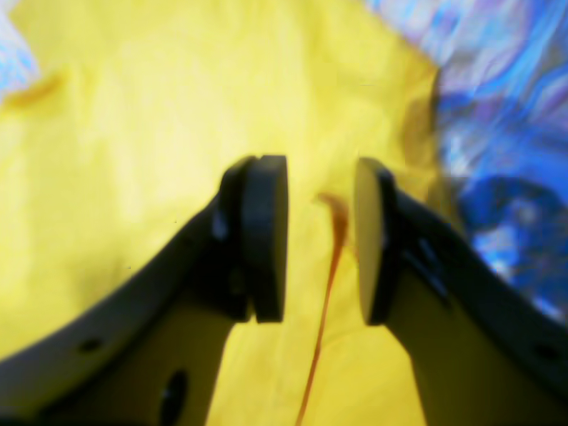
Which is further into the scene, pixel (362, 420) or pixel (52, 23)?
Answer:
pixel (52, 23)
Compare the depth of pixel (70, 18) and pixel (539, 171). Which is farther?
Answer:
pixel (70, 18)
How far off is pixel (333, 344) from whoever took this picture, in millimeters?
Answer:
approx. 228 mm
i need the depth for pixel (246, 362)
In millimeters, please.
Answer:
approx. 257 mm
Check whether the distance from the camera to pixel (387, 124) exceeds 100 mm. (Y/N)
Answer:
Y
